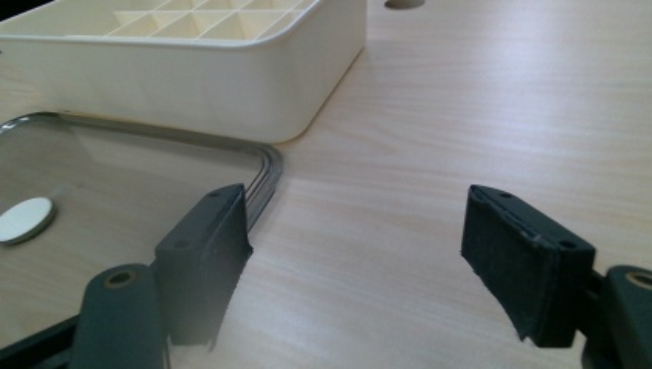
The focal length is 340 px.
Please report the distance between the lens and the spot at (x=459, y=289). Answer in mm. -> Approximately 150 mm.
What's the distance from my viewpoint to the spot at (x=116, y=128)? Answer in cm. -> About 28.7 cm.
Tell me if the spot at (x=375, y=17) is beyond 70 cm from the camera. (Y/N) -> N
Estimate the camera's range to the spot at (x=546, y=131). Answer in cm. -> 21.5 cm, roughly.
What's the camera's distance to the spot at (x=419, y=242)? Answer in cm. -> Somewhere near 17.0 cm.
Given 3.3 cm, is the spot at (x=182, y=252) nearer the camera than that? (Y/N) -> N
